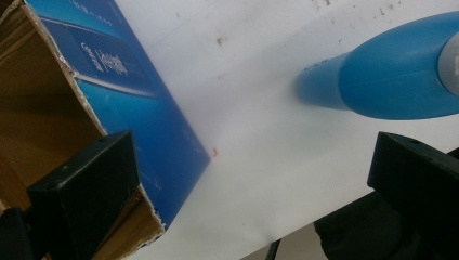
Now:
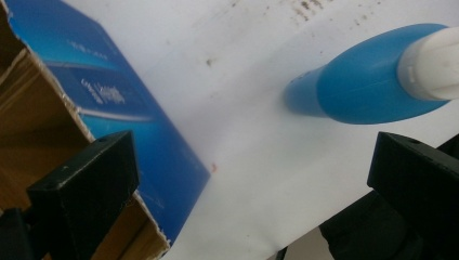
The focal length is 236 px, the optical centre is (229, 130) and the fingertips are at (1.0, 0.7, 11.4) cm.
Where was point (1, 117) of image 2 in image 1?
out of view
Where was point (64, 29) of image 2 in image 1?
out of view
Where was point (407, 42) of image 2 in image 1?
[454, 29]
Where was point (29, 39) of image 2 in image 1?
out of view
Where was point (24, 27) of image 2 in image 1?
out of view
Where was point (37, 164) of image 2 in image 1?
[30, 132]
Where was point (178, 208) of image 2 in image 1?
[175, 190]
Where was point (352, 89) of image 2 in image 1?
[380, 79]
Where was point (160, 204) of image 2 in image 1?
[157, 184]
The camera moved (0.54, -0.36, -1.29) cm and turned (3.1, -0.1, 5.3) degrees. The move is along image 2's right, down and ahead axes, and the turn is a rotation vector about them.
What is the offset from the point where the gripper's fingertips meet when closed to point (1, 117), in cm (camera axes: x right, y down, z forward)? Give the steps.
In image 1: out of view, so can't triangulate
Depth ≈ 18.1 cm
Right of the camera ≈ -17.7 cm
Down from the camera ≈ -1.0 cm
From the fingertips = (right, down, depth) − fingertips = (-17.7, -1.0, 18.1) − (1.0, 0.7, 11.4) = (-18.7, -1.7, 6.7) cm
If I closed now, would that point be between the fingertips? no
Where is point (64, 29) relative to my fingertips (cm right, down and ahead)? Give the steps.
In image 1: out of view, so can't triangulate
Depth ≈ 20.0 cm
Right of the camera ≈ -14.2 cm
Down from the camera ≈ -8.6 cm
From the fingertips = (right, down, depth) − fingertips = (-14.2, -8.6, 20.0) − (1.0, 0.7, 11.4) = (-15.2, -9.3, 8.6) cm
If I closed now, would that point be between the fingertips? no
